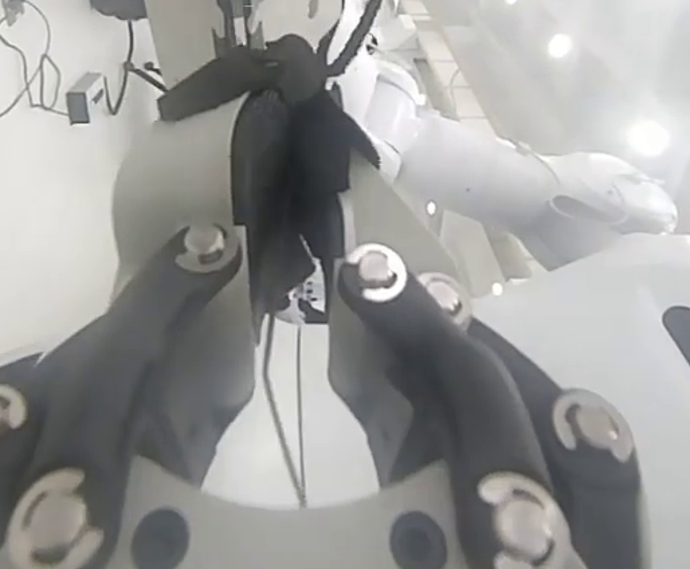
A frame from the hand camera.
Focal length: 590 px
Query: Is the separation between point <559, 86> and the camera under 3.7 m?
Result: No.
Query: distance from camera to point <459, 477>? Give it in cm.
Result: 7.2
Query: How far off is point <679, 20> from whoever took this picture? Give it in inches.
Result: 184.1
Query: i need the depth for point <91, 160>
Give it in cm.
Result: 236.1
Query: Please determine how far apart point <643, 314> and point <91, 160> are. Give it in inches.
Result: 92.3
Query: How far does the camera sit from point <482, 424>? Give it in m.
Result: 0.077
